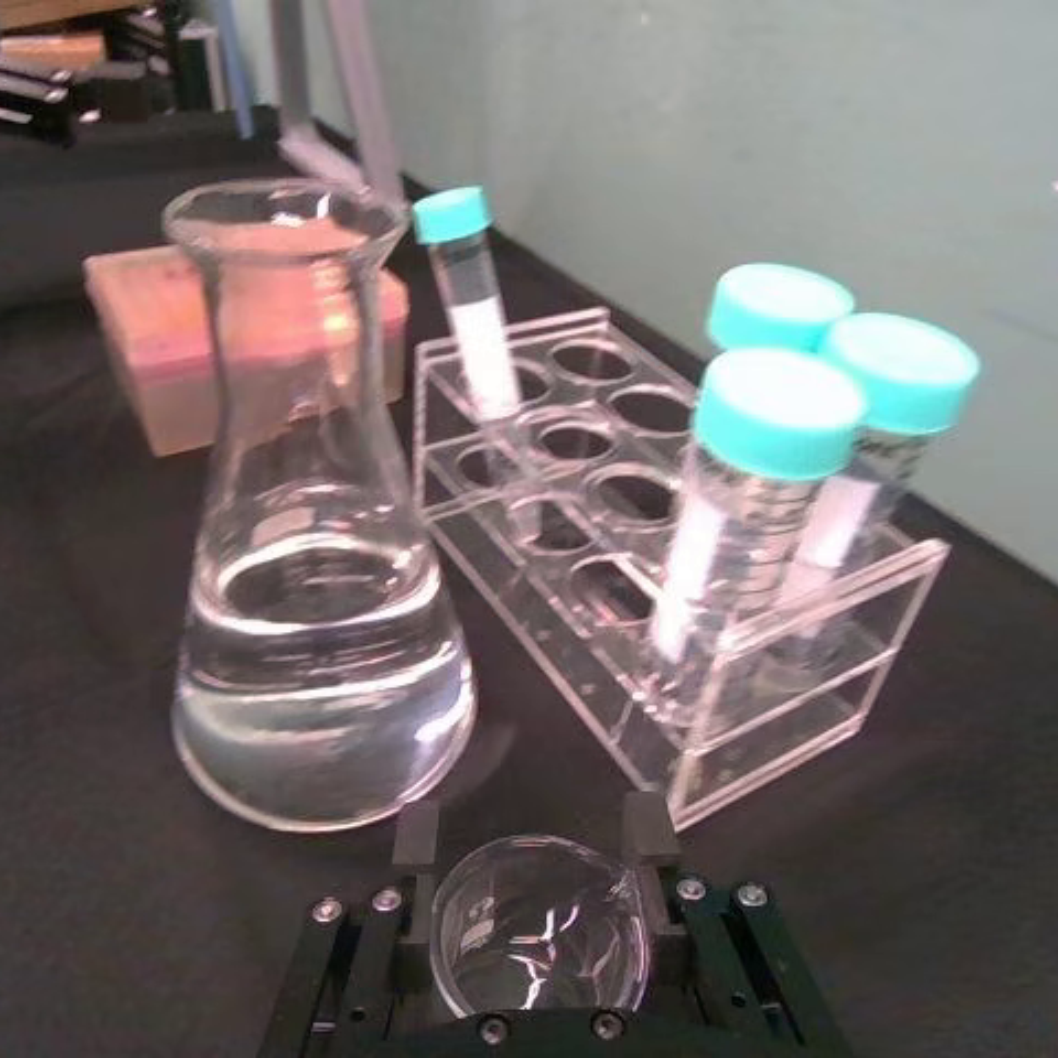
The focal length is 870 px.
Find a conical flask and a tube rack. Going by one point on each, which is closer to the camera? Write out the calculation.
Conical flask: at (320, 616), depth ≈ 19.9 cm
Tube rack: at (682, 776), depth ≈ 22.3 cm
Comparison: 19.9 < 22.3
Answer: conical flask
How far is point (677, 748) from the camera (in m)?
0.221
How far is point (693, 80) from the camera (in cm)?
72.3
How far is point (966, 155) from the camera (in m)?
0.563
